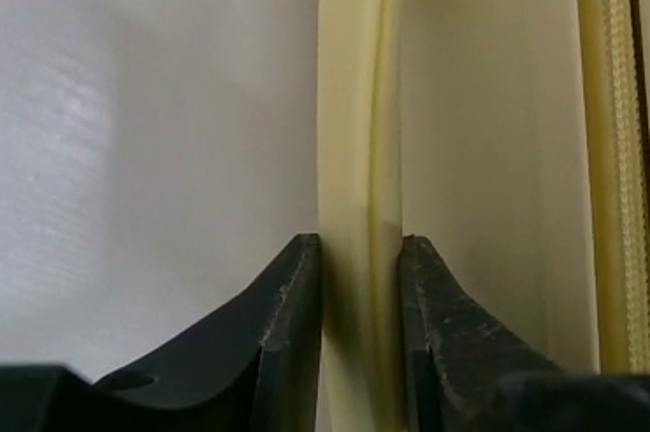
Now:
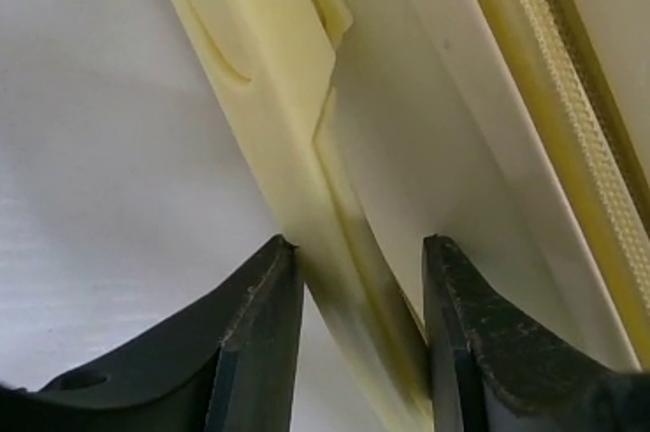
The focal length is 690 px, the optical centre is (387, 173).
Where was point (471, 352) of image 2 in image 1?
on the gripper
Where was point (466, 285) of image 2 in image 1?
on the gripper
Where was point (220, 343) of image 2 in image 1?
on the gripper
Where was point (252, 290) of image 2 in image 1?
on the gripper
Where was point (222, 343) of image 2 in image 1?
on the gripper
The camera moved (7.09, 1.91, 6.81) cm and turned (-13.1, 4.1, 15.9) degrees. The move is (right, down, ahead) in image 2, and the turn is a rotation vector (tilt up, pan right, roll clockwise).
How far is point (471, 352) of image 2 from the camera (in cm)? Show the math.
In image 1: it moves with the camera, so can't triangulate
Depth by eye ≈ 8.5 cm
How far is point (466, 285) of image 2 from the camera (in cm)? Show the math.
In image 1: it moves with the camera, so can't triangulate
Depth by eye ≈ 11.1 cm
